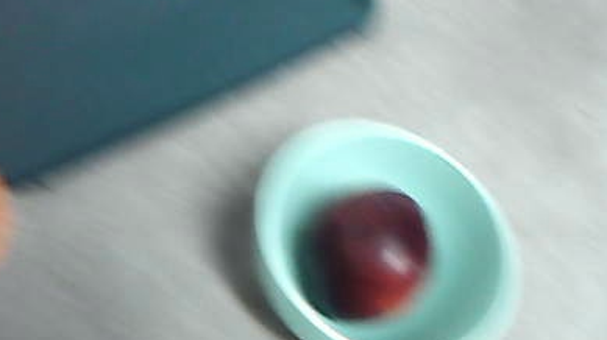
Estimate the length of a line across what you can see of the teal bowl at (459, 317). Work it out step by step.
Physical size ≈ 12.3 cm
Opposite edges: (256, 246), (515, 246)
Apparent size = 515 − 256 = 259 px
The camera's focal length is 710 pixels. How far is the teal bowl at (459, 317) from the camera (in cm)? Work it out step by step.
Distance = focal length × physical size ÷ apparent size = 710 × 12.3 ÷ 259 = 33.7 cm
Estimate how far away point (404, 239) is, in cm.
30.9
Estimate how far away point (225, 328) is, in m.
0.321
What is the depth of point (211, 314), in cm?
32.1
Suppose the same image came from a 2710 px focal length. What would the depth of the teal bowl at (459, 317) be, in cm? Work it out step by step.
Distance = focal length × physical size ÷ apparent size = 2710 × 12.3 ÷ 259 = 128.7 cm
